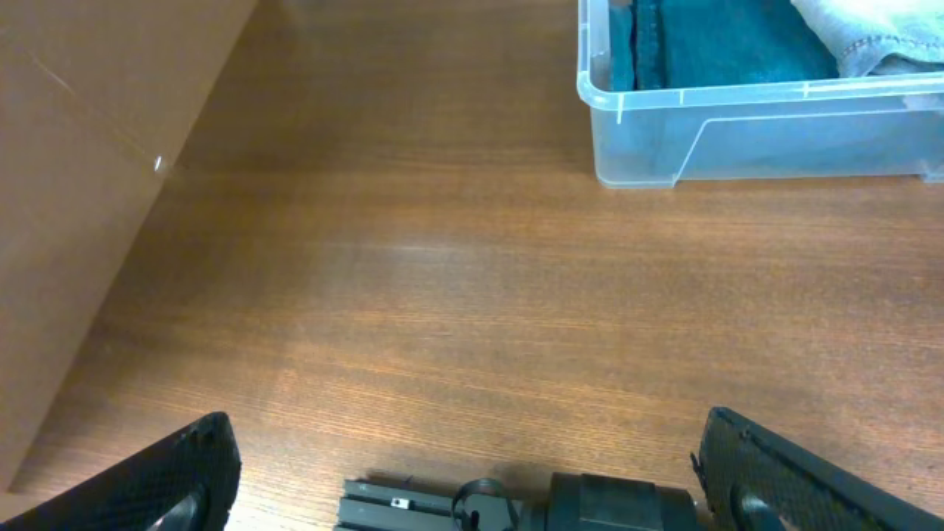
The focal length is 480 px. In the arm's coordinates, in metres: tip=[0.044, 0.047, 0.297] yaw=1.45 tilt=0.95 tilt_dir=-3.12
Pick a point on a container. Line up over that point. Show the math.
Container: pixel (738, 140)
Going straight down, the gripper lands at: (547, 494)
Offset right in the image ≈ 0.169 m
Offset up in the image ≈ 0.246 m
Image right, in the arm's axes = (cos(yaw), sin(yaw)) = (cos(1.45), sin(1.45)) = (0.121, 0.993)
Image up, in the arm's axes = (-sin(yaw), cos(yaw)) = (-0.993, 0.121)
Move = offset right × image right + offset up × image up = 0.169 × (0.121, 0.993) + 0.246 × (-0.993, 0.121) = (-0.224, 0.198) m
New position = tip + move = (0.044, 0.047) + (-0.224, 0.198) = (-0.180, 0.245) m
Distance to move = √((-0.224)² + 0.198²) = 0.299 m
Lined up before the move (within 0.02 m)? 0.299 ≥ 0.02, so no
